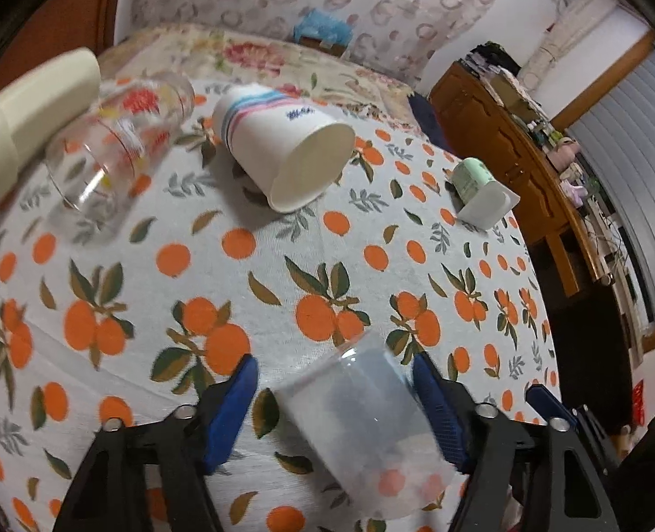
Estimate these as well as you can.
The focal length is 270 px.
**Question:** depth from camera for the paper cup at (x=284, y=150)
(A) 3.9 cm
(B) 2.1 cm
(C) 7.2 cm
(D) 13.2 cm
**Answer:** (D) 13.2 cm

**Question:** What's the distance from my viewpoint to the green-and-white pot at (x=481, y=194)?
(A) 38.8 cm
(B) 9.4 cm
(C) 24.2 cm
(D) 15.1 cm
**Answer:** (C) 24.2 cm

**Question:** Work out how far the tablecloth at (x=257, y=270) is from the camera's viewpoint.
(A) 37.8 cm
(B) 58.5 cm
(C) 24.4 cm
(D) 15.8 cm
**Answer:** (D) 15.8 cm

